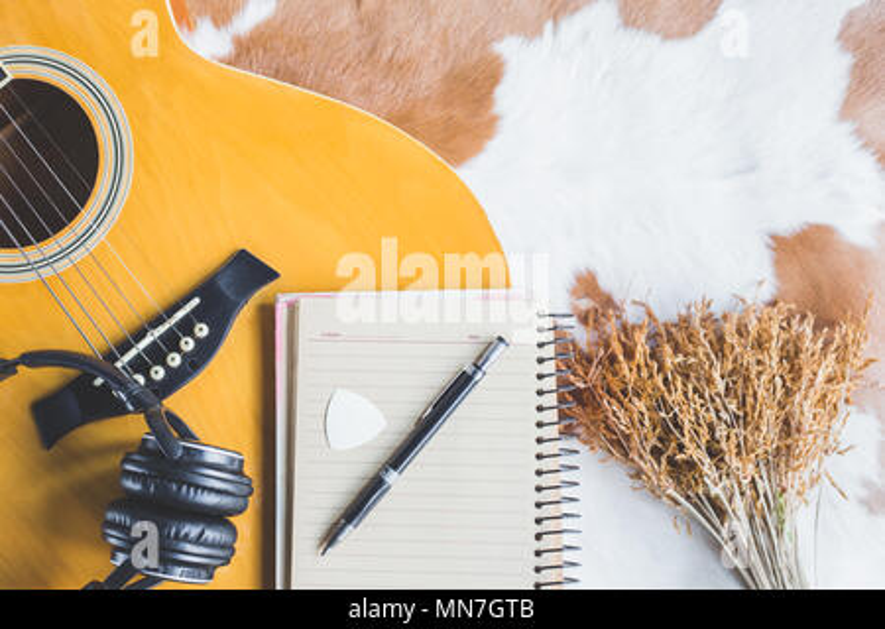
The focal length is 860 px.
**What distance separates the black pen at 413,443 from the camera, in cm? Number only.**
45.7

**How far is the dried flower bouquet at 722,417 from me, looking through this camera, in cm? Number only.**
49.1

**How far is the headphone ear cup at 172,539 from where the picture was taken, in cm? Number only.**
39.9

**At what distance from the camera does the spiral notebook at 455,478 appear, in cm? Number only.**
46.4

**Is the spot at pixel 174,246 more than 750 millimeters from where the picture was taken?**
No.

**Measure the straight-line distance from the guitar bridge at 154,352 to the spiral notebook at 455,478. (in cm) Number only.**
17.4

